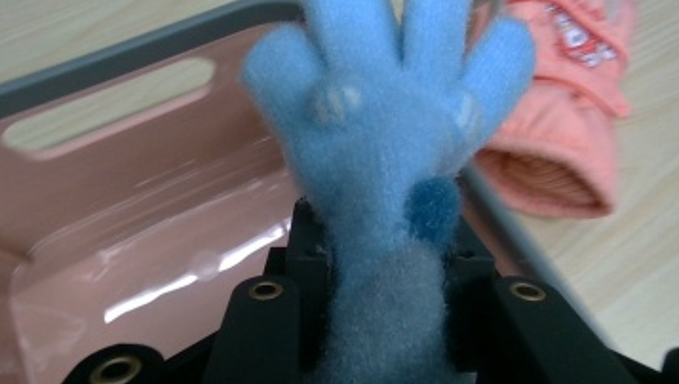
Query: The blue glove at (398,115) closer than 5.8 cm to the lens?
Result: no
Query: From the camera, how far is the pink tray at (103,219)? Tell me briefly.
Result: Approximately 20.6 cm.
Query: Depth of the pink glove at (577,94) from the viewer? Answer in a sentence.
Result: I'd estimate 20.6 cm.
